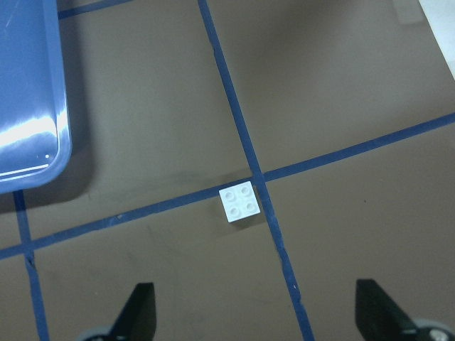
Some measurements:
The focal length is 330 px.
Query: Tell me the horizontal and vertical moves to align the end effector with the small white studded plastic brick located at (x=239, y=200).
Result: Move 3 mm left and 12 mm up.
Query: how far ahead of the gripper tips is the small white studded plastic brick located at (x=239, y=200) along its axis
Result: That'd be 154 mm.
